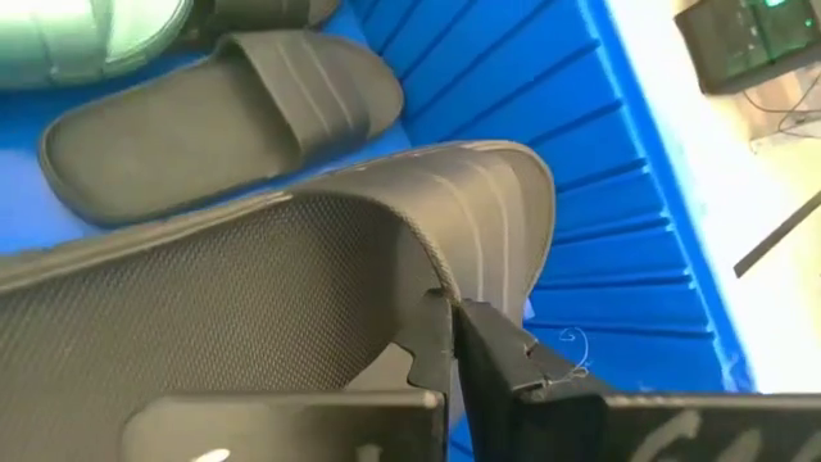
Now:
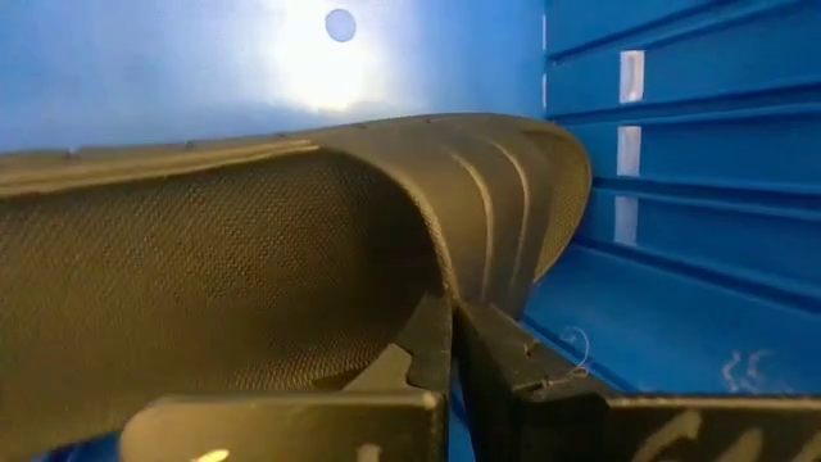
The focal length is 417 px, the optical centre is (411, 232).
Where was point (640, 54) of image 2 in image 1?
hidden
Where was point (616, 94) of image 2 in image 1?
hidden
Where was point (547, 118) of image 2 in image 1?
hidden
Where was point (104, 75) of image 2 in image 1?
hidden
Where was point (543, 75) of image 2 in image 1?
hidden
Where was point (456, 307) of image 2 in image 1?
on the gripper
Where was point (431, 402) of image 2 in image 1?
on the gripper
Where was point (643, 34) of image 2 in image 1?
hidden
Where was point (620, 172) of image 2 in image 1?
hidden
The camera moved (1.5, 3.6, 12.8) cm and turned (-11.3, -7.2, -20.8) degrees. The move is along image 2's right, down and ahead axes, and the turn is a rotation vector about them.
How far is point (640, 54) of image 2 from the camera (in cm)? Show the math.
Match in image 1: hidden, so can't triangulate
Estimated depth ≈ 17.7 cm
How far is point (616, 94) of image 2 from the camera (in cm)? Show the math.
Match in image 1: hidden, so can't triangulate
Estimated depth ≈ 19.1 cm
